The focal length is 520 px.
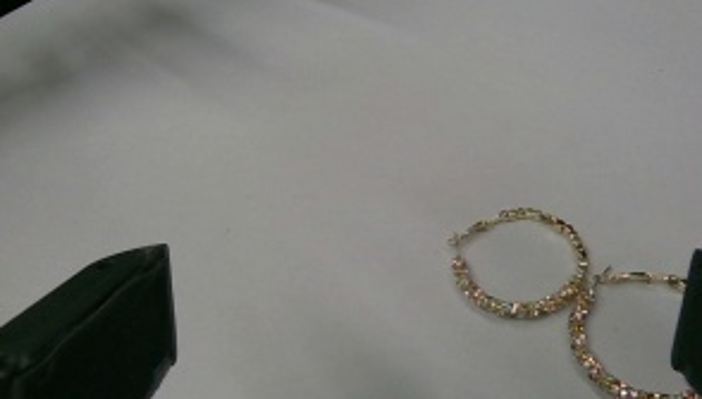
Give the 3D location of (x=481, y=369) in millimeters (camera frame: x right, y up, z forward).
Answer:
(39, -50, 150)

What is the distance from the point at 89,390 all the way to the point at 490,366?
0.373 ft

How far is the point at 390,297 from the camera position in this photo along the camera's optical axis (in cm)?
17.6

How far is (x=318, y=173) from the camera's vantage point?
0.229 m

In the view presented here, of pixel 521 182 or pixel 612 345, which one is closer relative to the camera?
pixel 612 345

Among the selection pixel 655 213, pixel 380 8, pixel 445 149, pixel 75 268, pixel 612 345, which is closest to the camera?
pixel 612 345

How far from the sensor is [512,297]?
162mm

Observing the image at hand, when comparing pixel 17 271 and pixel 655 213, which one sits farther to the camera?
pixel 17 271

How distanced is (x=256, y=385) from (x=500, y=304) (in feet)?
0.275

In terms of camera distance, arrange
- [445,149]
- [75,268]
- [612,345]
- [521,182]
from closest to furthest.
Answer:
[612,345], [521,182], [445,149], [75,268]

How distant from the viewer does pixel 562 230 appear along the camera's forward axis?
0.563 feet

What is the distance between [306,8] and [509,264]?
230 mm

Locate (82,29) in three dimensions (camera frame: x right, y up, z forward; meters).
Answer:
(-0.214, 0.135, 0.428)

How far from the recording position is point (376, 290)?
7.10 inches

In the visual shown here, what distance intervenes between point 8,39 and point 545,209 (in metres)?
0.485

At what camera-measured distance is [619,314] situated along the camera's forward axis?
148mm

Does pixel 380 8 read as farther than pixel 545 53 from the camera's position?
Yes

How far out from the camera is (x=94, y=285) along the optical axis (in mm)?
77

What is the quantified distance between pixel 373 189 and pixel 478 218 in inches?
1.82

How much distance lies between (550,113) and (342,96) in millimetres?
100

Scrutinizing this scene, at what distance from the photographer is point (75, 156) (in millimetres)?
303

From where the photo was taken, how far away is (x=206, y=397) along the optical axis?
173mm

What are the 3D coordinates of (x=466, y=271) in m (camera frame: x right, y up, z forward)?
(0.039, -0.024, 0.173)
